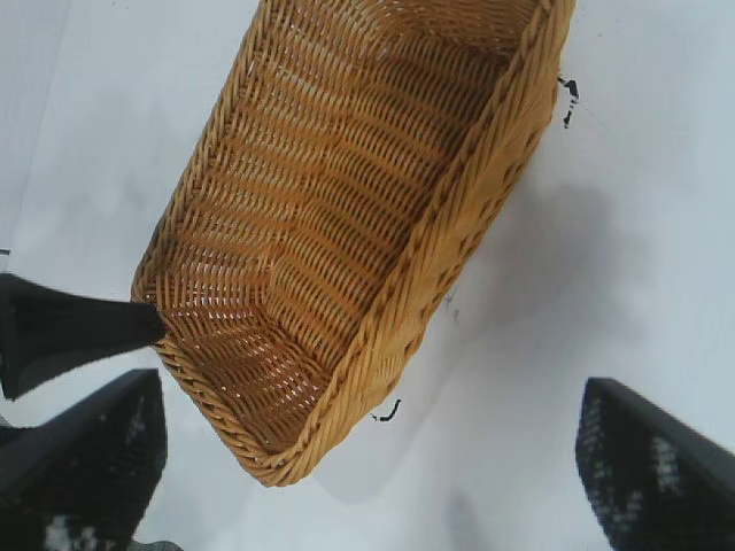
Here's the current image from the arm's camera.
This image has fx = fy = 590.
depth of pixel column 563, row 290	31.3 centimetres
distance camera to pixel column 647, row 229	29.4 centimetres
closer: pixel column 260, row 464 or pixel column 277, row 56	pixel column 260, row 464
